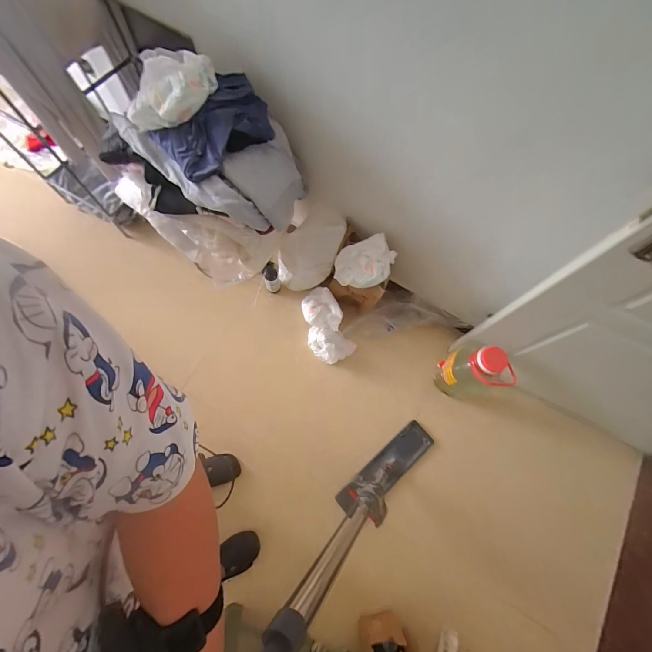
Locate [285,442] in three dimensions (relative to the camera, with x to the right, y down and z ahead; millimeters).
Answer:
(-152, 436, 1205)

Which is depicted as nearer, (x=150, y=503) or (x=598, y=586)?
(x=150, y=503)

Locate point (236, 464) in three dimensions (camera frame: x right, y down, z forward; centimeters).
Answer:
(-32.0, 49.7, 115.6)

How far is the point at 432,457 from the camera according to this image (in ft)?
3.99

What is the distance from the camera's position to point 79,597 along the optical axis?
278 mm

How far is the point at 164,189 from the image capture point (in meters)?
0.95

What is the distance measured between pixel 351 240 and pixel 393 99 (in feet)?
1.46

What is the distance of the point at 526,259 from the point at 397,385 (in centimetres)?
65.3

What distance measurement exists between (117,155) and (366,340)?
106.6cm

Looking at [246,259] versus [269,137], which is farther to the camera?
[246,259]

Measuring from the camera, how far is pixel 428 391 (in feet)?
4.18

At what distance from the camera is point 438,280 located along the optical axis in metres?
1.31

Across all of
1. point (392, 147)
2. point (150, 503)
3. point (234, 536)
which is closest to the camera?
point (150, 503)

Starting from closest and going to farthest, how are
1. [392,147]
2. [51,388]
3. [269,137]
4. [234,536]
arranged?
1. [51,388]
2. [269,137]
3. [234,536]
4. [392,147]

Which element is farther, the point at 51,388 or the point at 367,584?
the point at 367,584

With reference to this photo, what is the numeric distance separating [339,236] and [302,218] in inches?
11.60

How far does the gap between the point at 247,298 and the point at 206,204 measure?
66.9cm

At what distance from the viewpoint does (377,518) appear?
0.86 metres

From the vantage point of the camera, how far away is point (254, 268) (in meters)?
1.19

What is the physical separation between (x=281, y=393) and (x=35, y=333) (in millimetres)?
1188

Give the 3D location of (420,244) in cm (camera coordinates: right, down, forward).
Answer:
(37.6, -32.6, 128.9)

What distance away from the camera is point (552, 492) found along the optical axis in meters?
1.17

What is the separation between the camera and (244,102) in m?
0.91
